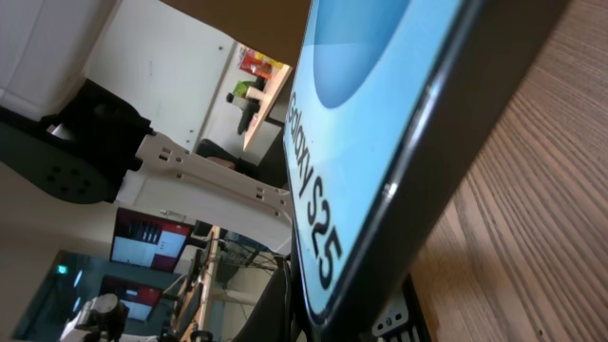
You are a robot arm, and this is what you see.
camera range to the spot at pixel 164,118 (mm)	2714
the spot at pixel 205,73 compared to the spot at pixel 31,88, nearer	spot at pixel 31,88
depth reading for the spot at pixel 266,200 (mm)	333
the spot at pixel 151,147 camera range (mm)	283
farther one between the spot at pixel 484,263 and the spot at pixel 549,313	spot at pixel 484,263
